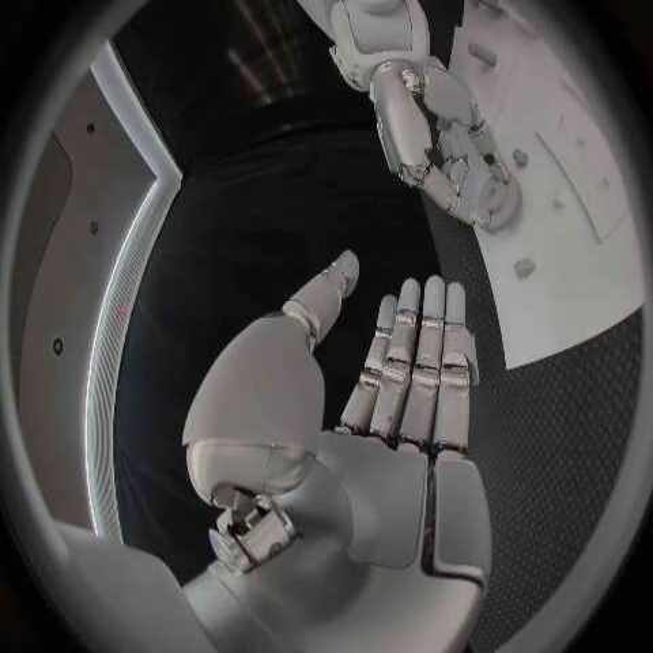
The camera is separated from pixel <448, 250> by 33.4 cm.
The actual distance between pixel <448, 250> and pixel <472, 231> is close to 9.9 cm.
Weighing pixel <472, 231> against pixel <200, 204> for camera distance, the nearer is pixel <472, 231>.
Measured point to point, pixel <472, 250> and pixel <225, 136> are 200.8 cm apart.
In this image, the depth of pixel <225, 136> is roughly 119.0 cm.
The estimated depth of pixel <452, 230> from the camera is 30.7 cm.
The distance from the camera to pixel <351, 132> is 126.2 cm.
